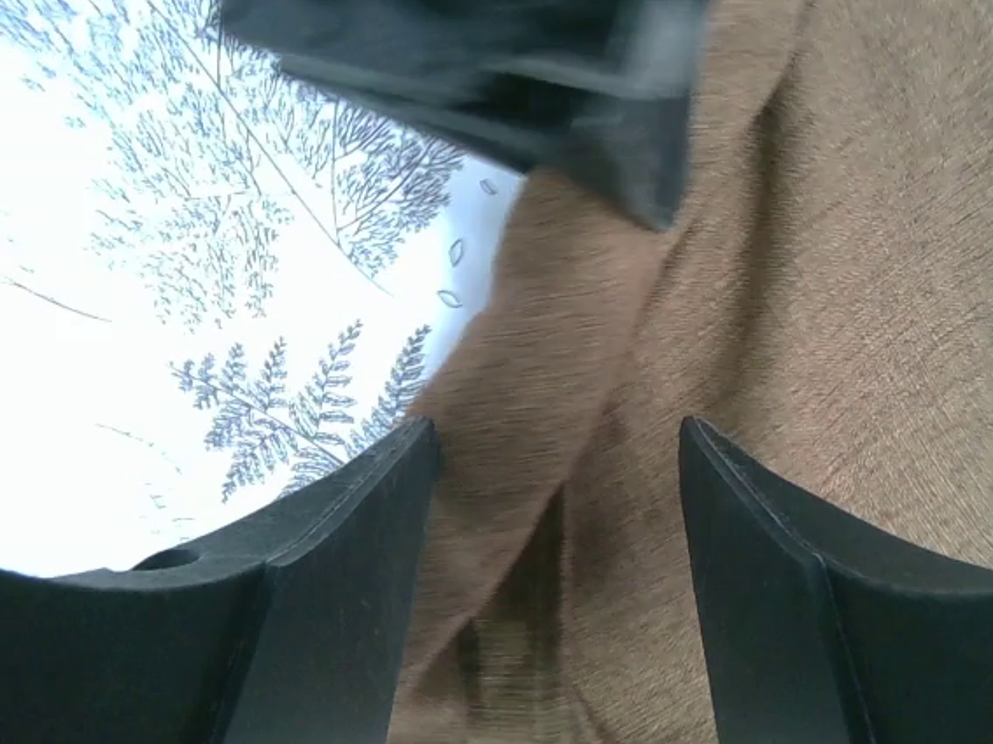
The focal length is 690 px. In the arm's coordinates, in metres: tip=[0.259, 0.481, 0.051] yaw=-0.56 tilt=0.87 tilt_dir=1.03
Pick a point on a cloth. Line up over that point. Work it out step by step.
Cloth: at (881, 294)
Going straight down, the gripper lands at: (554, 435)
Error right in the picture ≈ 0.082 m
Error up in the picture ≈ 0.033 m
Picture right, in the arm's axes = (cos(yaw), sin(yaw)) = (cos(-0.56), sin(-0.56)) = (0.847, -0.531)
Picture up, in the arm's axes = (-sin(yaw), cos(yaw)) = (0.531, 0.847)
Move = error right · picture right + error up · picture up = 0.082 · (0.847, -0.531) + 0.033 · (0.531, 0.847) = (0.087, -0.016) m
New position = tip + move = (0.259, 0.481) + (0.087, -0.016) = (0.346, 0.465) m
Distance to move = √(0.087² + (-0.016)²) = 0.088 m
Lined up before the move (within 0.02 m)? 0.088 ≥ 0.02, so no
